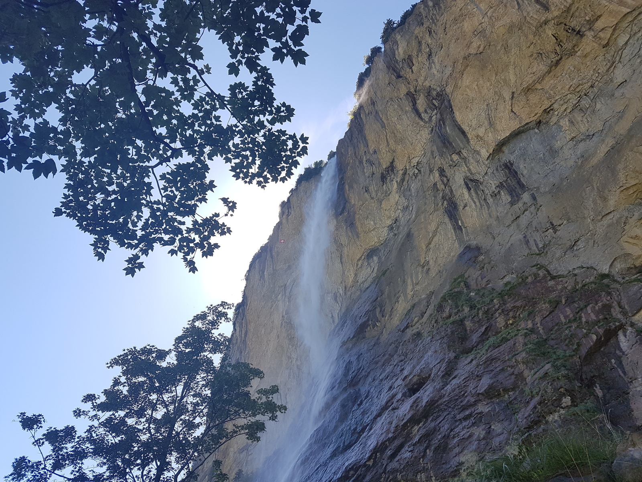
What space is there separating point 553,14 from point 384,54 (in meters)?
9.34

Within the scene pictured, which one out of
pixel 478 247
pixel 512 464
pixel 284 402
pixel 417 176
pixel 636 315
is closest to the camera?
pixel 512 464

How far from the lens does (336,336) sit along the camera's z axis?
1895 centimetres

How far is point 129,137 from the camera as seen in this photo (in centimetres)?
729

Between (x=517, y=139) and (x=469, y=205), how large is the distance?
228 centimetres

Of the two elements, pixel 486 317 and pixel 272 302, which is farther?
pixel 272 302

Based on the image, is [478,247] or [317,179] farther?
[317,179]

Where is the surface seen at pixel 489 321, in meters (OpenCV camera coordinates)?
(3.86, 1.85, 9.39)

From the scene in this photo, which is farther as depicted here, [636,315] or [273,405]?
[273,405]

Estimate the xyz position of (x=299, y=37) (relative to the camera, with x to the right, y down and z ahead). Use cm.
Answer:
(-34, -319, 645)

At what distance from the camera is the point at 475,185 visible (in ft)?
40.9

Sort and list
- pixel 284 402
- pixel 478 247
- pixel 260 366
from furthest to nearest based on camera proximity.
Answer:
pixel 260 366 → pixel 284 402 → pixel 478 247

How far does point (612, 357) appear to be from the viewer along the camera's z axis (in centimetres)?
674

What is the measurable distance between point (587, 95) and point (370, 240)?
11.6 meters

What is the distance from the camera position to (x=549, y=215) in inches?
379

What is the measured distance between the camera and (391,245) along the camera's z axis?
17969mm

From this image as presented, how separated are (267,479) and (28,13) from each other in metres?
18.3

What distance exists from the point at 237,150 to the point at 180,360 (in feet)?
52.9

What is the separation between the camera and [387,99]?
1889cm

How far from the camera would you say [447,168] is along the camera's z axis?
13.9 metres

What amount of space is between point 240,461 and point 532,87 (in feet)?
86.8

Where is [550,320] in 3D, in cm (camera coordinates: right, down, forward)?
(452, 156, 808)

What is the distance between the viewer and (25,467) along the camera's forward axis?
15156mm
